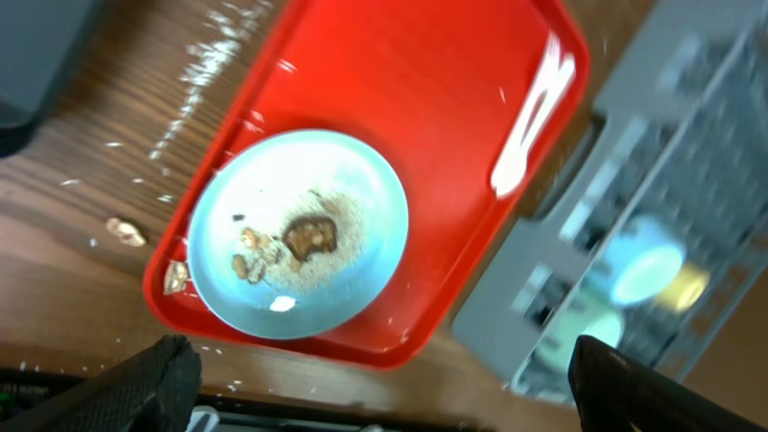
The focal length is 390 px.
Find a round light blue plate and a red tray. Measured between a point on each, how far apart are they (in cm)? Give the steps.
Round light blue plate: at (300, 157), depth: about 30.4 cm
Red tray: at (382, 71), depth: about 31.7 cm
Offset in the image plane: about 9.6 cm
Depth offset = 31.7 - 30.4 = 1.3 cm
Straight-line distance = sqrt(offset in the image plane^2 + depth offset^2) = sqrt(9.6^2 + 1.3^2) = 9.7 cm
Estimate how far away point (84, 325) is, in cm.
28.4
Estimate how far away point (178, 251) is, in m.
0.292
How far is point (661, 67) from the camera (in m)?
0.404
